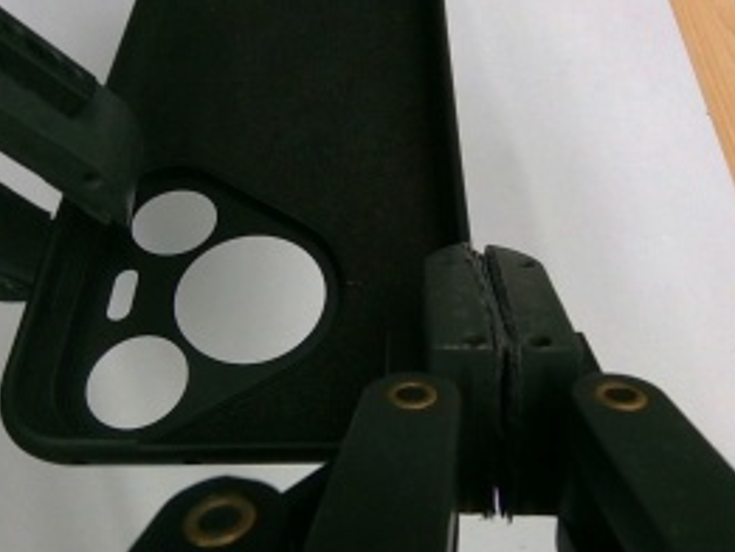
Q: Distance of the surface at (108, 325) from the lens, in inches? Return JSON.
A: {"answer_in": 3.7}
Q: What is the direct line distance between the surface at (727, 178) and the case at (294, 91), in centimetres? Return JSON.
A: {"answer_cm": 34.8}
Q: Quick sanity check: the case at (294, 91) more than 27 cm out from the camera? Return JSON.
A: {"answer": false}
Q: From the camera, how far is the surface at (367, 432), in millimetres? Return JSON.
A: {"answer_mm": 64}
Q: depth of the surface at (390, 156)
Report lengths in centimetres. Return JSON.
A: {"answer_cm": 11.6}
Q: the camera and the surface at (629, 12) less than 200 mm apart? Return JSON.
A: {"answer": false}
